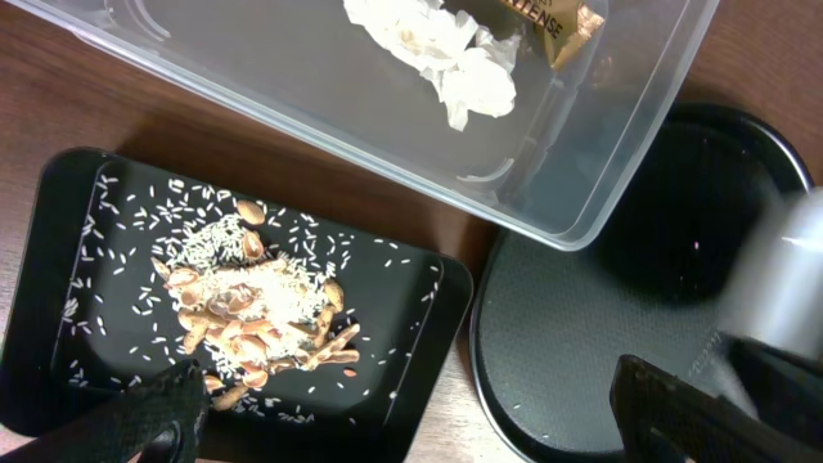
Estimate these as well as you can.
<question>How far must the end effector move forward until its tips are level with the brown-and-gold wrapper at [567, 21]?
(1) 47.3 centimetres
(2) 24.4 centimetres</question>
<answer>2</answer>
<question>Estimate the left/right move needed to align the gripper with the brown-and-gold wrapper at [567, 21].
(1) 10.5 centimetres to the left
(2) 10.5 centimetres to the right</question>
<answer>2</answer>
